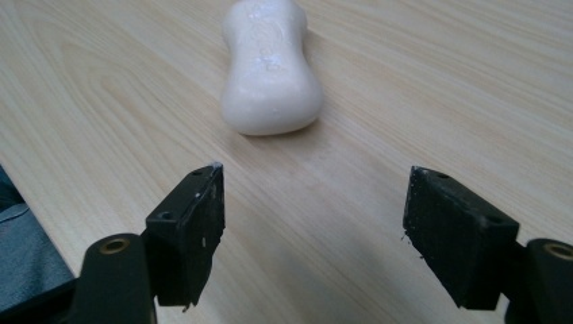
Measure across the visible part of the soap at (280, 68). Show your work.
Physical size ≈ 4.0 cm
Opposite edges: (230, 68), (310, 68)
Apparent size = 310 − 230 = 80 px
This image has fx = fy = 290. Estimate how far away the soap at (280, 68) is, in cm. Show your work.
Distance from the camera = focal length × physical size ÷ apparent size = 290 × 4.0 ÷ 80 = 14.5 cm
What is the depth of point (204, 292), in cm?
12.3
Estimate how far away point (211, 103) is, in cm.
17.3
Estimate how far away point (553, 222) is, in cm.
12.9
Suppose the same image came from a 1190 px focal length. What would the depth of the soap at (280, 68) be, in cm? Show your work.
Distance from the camera = focal length × physical size ÷ apparent size = 1190 × 4.0 ÷ 80 = 59.5 cm
